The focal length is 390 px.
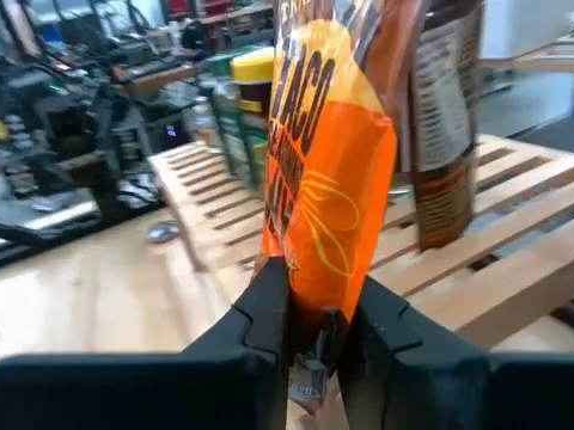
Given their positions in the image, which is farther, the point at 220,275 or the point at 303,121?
the point at 220,275

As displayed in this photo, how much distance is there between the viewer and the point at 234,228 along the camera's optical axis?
27.6cm

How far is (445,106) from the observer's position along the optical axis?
179 millimetres

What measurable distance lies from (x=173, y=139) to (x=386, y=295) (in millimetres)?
2795

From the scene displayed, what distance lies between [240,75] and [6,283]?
608 millimetres

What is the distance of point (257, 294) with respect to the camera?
0.080m

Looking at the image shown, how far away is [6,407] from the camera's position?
35 millimetres

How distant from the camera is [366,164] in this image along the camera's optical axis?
0.064m

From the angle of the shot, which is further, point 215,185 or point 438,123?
point 215,185

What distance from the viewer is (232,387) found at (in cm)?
3.5

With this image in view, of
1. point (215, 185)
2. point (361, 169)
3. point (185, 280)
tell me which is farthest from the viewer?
point (185, 280)

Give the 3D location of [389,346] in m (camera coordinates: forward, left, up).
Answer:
(0.064, -0.017, -0.021)

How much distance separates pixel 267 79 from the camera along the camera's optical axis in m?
0.210

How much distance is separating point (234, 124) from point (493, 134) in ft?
8.331

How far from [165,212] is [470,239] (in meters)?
0.606

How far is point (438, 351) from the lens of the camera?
60 millimetres

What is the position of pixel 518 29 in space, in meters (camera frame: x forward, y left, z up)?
(0.978, -0.571, 0.459)

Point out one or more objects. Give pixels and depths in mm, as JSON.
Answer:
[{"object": "orange packet", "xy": [311, 313], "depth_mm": 79}]
